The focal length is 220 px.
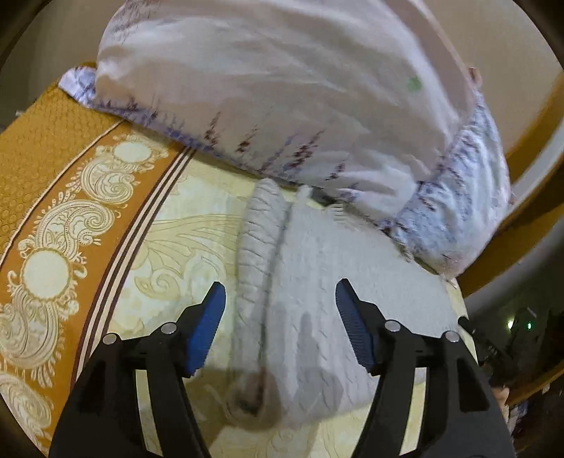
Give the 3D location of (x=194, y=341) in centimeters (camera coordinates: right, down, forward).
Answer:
(-3.3, 4.2, 7.1)

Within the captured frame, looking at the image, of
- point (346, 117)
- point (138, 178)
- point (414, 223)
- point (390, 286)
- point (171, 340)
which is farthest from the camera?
point (414, 223)

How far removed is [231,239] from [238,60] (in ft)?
0.53

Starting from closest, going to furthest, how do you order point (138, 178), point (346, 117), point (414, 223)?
point (138, 178) → point (346, 117) → point (414, 223)

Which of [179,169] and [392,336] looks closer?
[392,336]

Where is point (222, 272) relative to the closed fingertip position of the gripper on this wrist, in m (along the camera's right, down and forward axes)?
(-0.046, -0.003, 0.035)

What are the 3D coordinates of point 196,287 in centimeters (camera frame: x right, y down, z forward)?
(-6.0, 4.1, 14.6)

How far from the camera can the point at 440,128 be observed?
221 mm

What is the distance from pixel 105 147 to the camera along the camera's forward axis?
0.16m

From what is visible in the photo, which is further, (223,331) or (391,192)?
(391,192)

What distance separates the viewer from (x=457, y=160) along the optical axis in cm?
29.4

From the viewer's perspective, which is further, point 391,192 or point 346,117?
point 391,192

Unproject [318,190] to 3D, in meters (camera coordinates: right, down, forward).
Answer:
(0.052, -0.056, 0.289)

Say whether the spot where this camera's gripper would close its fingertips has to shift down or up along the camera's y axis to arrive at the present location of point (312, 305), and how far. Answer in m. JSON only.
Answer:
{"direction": "down", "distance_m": 0.033}

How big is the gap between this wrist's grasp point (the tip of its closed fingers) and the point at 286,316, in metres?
0.05

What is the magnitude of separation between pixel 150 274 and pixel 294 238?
14.1 centimetres

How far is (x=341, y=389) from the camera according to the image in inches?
5.84

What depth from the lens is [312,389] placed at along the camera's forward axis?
0.14 metres

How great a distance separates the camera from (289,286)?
186 mm

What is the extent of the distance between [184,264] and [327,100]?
0.19 meters

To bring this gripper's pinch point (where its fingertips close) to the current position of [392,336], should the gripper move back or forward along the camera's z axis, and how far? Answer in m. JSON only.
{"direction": "back", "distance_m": 0.064}

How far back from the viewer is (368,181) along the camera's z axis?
27.2 centimetres

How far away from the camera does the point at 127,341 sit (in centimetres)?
6.4

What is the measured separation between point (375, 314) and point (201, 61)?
226 mm

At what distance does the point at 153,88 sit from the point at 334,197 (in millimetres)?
264

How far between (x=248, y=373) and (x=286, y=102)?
0.735 ft

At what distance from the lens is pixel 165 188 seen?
7.07 inches
